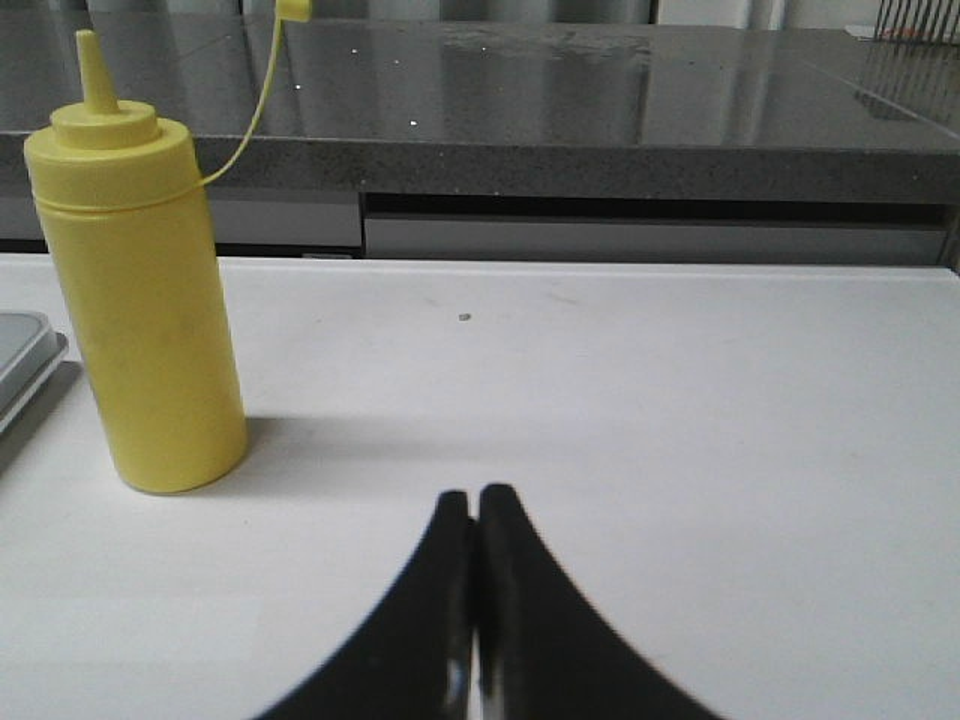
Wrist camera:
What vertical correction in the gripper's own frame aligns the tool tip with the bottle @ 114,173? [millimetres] 33 up
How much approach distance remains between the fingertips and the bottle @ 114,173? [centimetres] 17.7
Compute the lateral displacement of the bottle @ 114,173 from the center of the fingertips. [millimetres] 136 to the left
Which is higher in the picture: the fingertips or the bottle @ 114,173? the bottle @ 114,173
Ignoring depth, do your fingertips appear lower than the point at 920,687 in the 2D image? no
